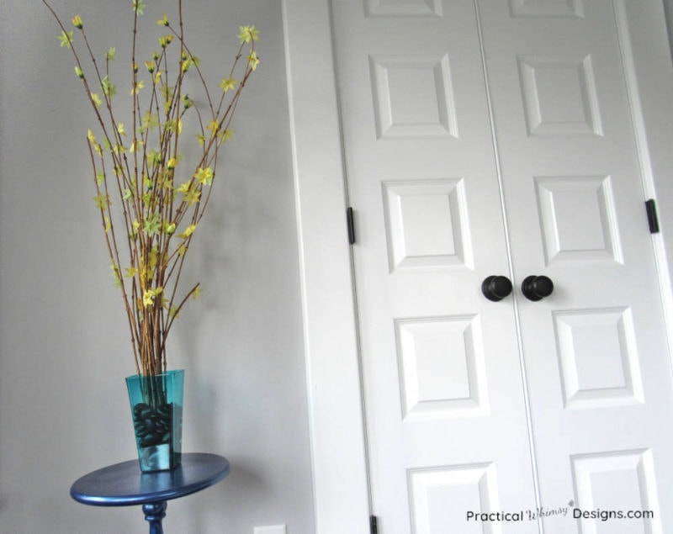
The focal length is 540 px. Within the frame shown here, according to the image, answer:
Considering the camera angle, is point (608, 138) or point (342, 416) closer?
point (342, 416)

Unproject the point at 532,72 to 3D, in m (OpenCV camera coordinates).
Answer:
(0.56, -0.56, 1.55)

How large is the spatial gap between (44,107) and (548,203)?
1365 mm

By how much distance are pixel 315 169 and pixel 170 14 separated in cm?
58

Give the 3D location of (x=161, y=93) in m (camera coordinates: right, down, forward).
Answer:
(-0.45, -0.45, 1.39)

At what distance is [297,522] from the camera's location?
4.26ft

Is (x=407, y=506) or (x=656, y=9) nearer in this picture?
(x=407, y=506)

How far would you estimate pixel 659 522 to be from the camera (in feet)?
4.54

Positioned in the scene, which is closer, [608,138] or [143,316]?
[143,316]

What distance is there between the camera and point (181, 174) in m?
1.40

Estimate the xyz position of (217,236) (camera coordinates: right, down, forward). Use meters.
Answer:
(-0.31, -0.08, 1.38)

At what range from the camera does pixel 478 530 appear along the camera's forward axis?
133cm

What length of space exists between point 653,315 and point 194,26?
147 centimetres

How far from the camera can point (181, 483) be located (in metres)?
1.04

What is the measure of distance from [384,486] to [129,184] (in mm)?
962

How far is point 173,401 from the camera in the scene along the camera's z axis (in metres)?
1.16

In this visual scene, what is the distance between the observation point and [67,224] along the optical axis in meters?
1.35

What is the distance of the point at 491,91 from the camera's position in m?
1.52

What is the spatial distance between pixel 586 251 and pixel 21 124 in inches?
60.2

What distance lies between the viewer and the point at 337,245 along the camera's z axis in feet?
4.53

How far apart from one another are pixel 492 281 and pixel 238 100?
82 centimetres
